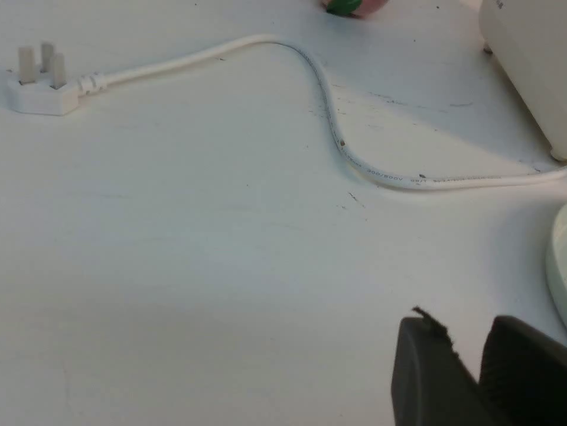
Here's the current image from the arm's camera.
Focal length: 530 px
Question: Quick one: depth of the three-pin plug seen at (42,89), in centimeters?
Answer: 30.0

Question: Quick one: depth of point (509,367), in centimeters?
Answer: 10.4

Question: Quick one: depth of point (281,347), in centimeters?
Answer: 23.9

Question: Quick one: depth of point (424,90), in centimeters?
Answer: 45.1

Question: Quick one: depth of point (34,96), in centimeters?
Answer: 29.8

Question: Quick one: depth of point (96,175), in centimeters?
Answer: 28.3

